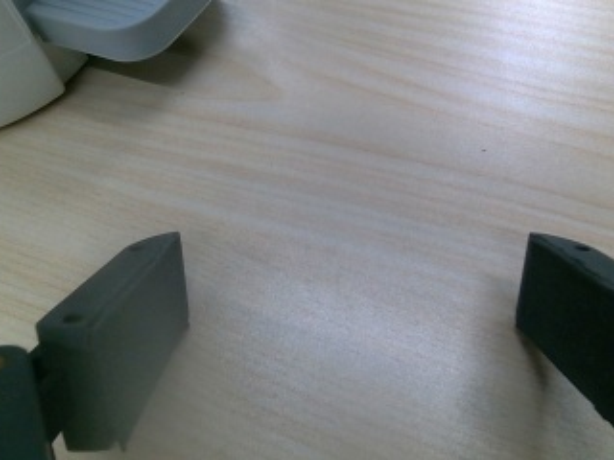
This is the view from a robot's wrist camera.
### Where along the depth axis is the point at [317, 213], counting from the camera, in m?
Approximately 0.119 metres

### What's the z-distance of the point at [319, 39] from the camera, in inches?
Approximately 6.0 inches

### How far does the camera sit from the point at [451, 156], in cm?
Approximately 12.8 centimetres

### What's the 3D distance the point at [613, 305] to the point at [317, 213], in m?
Approximately 0.073 metres

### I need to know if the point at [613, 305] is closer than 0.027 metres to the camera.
No

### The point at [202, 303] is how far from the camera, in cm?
Approximately 10.6 centimetres

